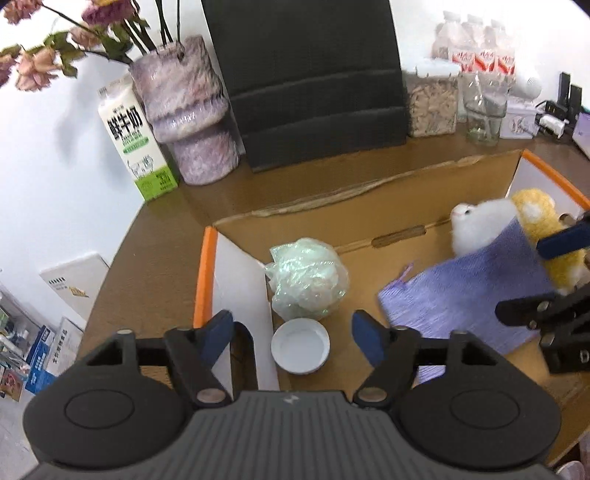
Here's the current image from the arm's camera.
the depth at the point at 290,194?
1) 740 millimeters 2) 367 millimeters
2
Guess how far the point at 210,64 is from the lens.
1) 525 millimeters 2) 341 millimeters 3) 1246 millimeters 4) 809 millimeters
2
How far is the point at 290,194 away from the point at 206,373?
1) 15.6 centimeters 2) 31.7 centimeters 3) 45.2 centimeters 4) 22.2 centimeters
2
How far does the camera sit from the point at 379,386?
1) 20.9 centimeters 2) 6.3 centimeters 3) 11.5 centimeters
2
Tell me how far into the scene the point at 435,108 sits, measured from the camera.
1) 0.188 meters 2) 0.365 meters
2
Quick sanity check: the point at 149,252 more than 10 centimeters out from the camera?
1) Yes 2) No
1
